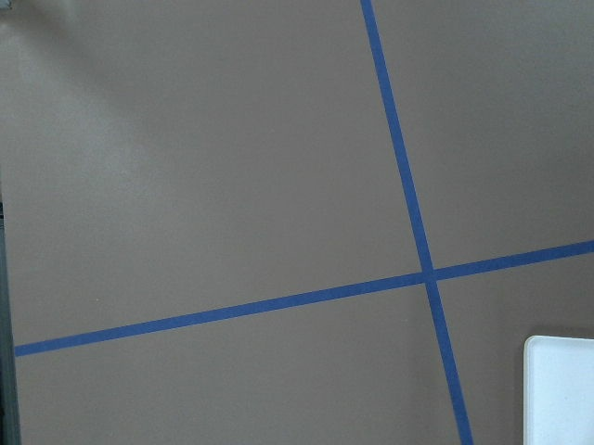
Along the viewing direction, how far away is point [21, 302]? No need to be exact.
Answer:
42 cm
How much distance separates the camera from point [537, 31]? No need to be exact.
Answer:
40 cm
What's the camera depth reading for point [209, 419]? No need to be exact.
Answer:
38 cm
